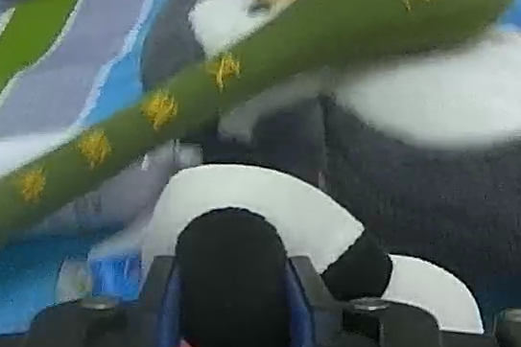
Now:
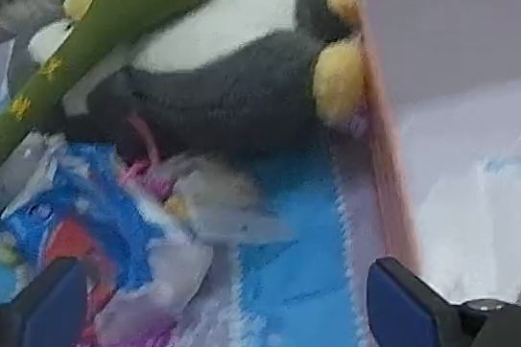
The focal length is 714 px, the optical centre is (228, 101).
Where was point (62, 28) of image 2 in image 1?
[246, 7]
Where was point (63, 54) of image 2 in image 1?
[244, 52]
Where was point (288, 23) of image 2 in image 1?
out of view
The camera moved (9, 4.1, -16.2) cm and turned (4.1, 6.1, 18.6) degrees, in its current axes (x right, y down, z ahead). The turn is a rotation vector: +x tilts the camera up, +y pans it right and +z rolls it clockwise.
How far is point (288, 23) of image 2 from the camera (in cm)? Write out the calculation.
Same point in image 1: out of view, so can't triangulate
Depth ~ 52.3 cm
